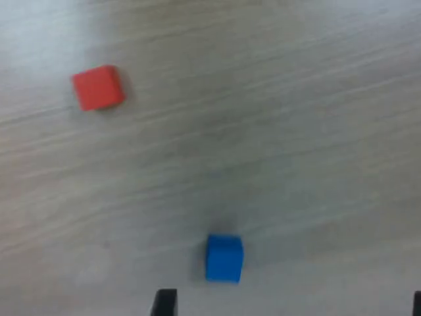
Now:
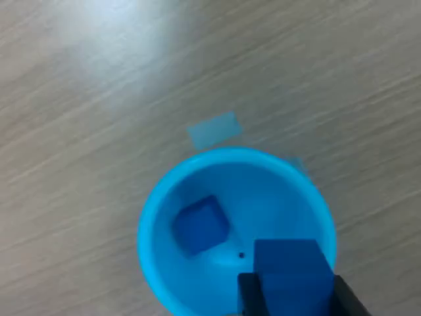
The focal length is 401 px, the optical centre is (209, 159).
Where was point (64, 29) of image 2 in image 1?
out of view
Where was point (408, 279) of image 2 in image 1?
out of view
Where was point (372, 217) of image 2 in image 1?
out of view
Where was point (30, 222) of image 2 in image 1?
out of view
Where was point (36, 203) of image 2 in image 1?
out of view
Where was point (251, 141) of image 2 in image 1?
out of view
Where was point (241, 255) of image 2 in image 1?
out of view
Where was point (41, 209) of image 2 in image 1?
out of view
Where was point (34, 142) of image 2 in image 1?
out of view
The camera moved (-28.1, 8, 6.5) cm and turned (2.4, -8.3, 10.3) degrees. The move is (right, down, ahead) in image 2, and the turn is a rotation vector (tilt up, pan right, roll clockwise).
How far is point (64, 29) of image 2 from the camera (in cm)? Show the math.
In image 1: out of view, so can't triangulate
Depth ≈ 26.2 cm
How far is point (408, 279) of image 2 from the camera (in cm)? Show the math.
In image 1: out of view, so can't triangulate
Depth ≈ 27.7 cm
